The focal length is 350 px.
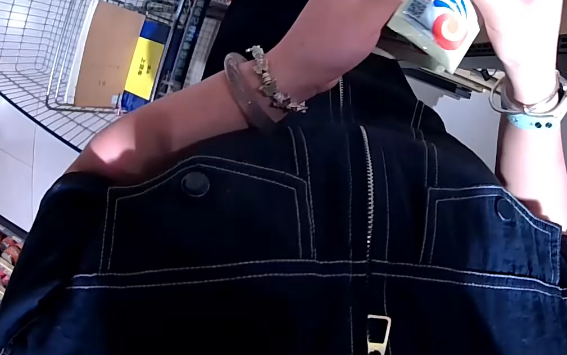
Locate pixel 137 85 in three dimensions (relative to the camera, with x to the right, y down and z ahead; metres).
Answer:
(-0.388, -0.227, 0.831)

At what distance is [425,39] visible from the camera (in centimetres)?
19.4

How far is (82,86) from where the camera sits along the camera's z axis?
0.694 metres

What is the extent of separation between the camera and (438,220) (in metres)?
0.175

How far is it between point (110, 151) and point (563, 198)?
399 mm

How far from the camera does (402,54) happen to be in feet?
0.721

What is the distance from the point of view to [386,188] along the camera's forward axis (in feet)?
0.620

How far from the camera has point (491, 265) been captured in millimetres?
165

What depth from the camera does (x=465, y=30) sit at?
0.625ft

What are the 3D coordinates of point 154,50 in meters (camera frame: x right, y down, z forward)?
(-0.339, -0.314, 0.809)

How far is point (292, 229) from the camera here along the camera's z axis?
0.170m

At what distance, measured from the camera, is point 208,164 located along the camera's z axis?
183 millimetres

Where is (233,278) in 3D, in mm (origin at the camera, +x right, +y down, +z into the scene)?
(-23, 48, 156)
